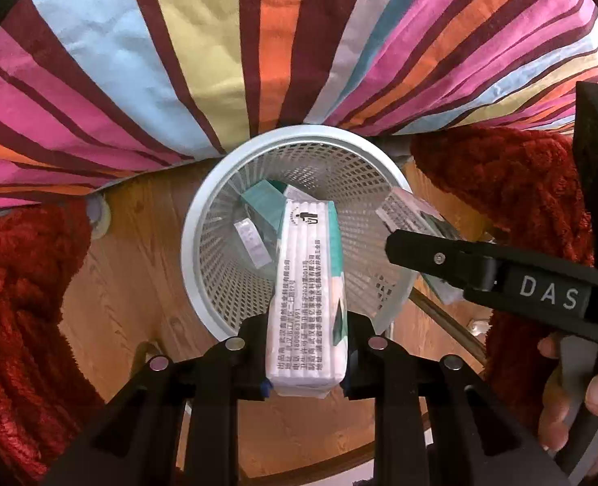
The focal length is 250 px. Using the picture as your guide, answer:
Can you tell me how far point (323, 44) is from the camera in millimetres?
94

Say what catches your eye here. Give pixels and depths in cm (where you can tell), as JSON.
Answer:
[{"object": "striped cushion", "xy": [224, 55], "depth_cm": 8.8}, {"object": "white mesh wastebasket", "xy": [208, 234]}, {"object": "tissue pack", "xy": [307, 294], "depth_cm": 7.7}]

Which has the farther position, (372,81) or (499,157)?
(499,157)

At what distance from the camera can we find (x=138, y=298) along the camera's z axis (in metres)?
0.402

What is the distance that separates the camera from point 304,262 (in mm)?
83

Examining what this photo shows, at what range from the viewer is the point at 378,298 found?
0.293 meters

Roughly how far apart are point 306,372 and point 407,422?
0.032m

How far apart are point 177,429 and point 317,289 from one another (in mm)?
63

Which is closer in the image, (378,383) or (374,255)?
(378,383)

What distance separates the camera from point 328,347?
0.225ft

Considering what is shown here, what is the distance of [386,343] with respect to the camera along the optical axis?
0.252 ft

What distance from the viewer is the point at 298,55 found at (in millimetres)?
101

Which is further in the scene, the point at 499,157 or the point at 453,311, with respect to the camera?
the point at 453,311

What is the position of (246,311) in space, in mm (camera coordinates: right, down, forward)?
(-64, 83, 292)

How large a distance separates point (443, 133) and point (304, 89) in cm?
25.2

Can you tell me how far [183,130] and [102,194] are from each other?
32.2 cm

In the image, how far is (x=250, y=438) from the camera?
0.529 meters

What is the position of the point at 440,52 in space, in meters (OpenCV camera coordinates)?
(0.083, -0.112, 0.097)
